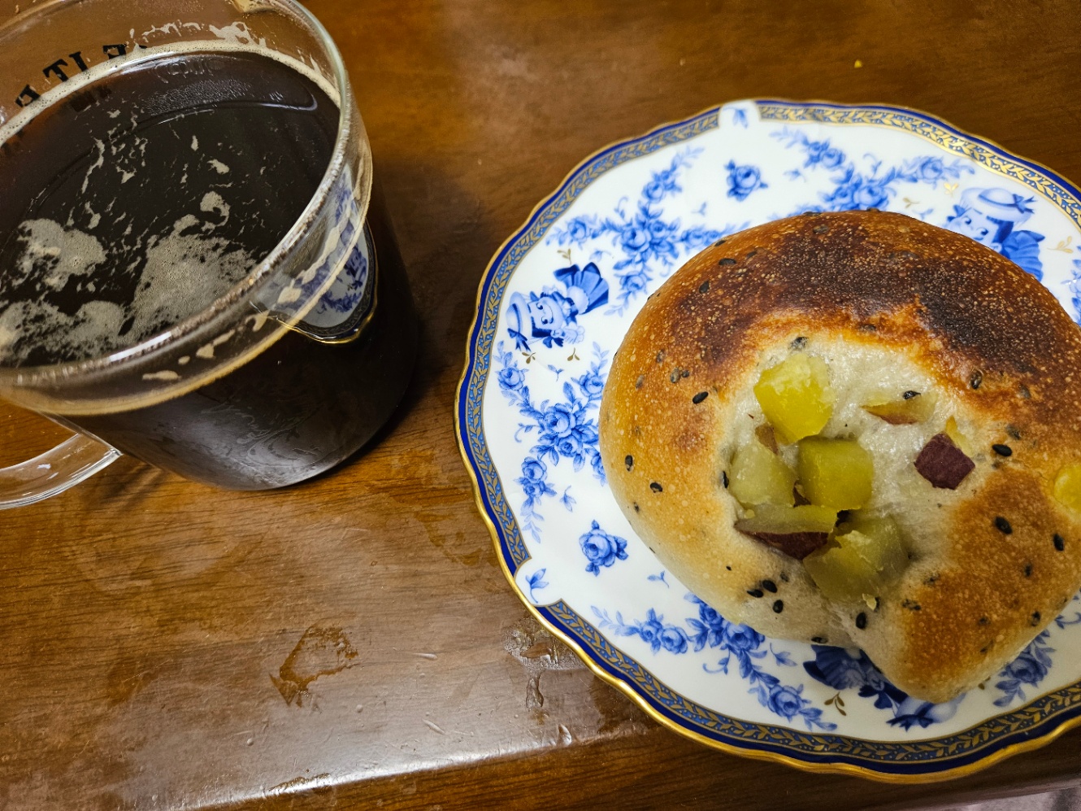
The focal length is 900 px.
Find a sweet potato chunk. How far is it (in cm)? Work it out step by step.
Position in the image: (790, 528)
Edges: (736, 525), (832, 529)
Apparent span = √((832 - 736)² + (529 - 525)²) = 96 px
Actual span ≈ 2.0 cm
Distance = focal length × actual span / apparent span = 900 × 2.0 / 96 = 18.8 cm
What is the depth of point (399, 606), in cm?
23.1
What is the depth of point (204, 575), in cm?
24.0
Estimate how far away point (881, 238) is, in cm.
20.4
